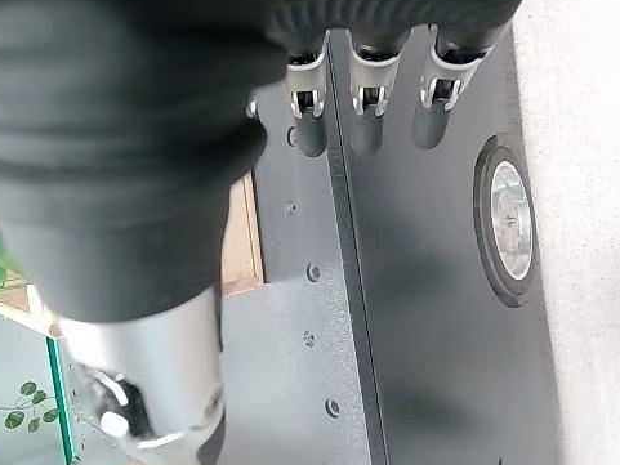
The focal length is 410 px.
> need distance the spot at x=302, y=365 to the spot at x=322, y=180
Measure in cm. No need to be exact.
12 cm
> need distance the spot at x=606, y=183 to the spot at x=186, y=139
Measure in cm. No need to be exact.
63 cm
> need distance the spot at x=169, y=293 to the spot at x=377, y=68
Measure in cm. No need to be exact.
11 cm
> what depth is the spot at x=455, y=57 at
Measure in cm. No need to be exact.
12 cm
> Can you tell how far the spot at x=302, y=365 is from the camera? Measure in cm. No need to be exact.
26 cm
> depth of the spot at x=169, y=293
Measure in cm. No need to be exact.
6 cm
